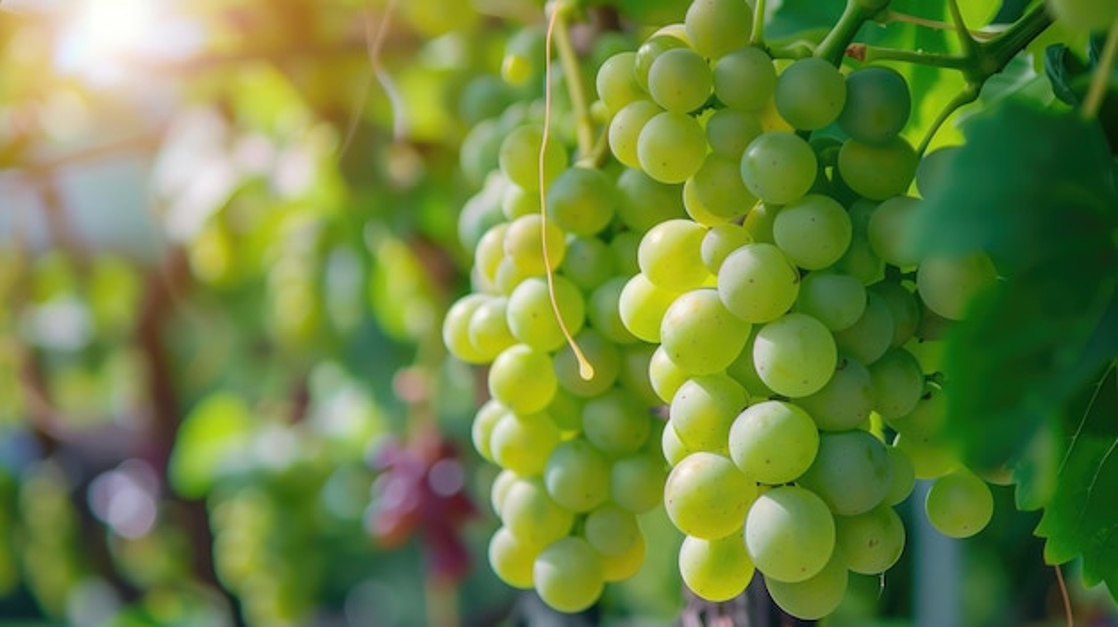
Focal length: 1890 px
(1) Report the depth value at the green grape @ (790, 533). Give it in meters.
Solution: Roughly 0.378m from the viewpoint.
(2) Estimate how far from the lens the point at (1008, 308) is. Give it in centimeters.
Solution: About 33.3cm.
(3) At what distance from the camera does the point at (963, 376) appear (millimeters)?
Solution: It's about 330mm away.
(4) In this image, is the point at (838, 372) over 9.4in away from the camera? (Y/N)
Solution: Y
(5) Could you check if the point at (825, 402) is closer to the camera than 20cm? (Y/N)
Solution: N
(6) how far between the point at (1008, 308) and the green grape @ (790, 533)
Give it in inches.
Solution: It's about 2.8in.
